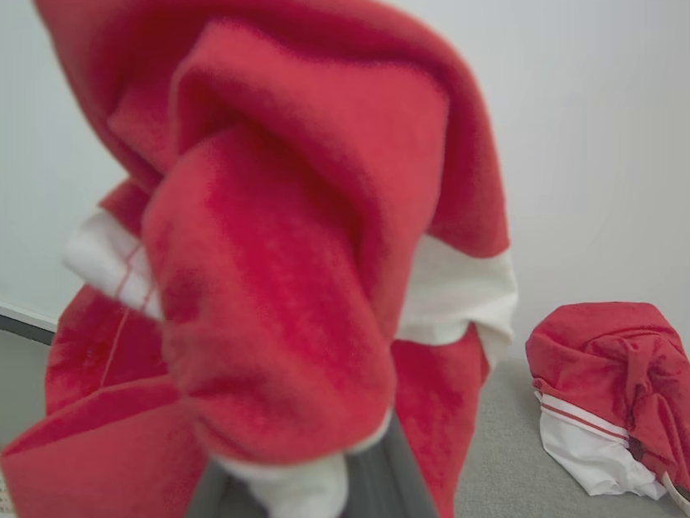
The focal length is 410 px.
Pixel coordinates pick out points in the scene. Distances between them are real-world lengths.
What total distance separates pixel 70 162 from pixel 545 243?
2.588 ft

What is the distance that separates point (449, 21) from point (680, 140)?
1.121 feet

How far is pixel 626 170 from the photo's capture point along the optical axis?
56.7 cm

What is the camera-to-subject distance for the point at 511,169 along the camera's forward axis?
1.916 feet

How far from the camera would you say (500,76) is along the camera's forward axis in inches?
21.71

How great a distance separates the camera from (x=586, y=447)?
1.138 ft

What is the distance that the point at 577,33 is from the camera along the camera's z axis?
1.716ft

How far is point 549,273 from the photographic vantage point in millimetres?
629

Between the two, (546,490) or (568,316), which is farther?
(568,316)

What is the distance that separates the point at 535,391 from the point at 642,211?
1.057ft

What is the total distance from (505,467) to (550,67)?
485 mm

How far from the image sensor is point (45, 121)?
0.656 m

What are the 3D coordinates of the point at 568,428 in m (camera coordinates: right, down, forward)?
(0.198, 0.151, 0.359)

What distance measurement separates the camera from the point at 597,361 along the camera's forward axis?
1.222ft

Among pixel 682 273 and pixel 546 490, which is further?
pixel 682 273

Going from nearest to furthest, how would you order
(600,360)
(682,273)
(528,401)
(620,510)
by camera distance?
(620,510)
(600,360)
(528,401)
(682,273)

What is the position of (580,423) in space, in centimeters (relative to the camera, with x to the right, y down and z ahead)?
(20.7, 14.6, 35.7)

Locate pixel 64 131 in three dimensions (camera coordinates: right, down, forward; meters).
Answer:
(-0.477, -0.218, 0.658)

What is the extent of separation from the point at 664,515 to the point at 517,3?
565mm

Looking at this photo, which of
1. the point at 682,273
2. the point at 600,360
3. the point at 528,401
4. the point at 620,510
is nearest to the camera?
the point at 620,510

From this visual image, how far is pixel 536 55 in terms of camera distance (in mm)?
538

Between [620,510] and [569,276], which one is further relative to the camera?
[569,276]

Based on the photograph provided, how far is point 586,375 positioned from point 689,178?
14.73 inches
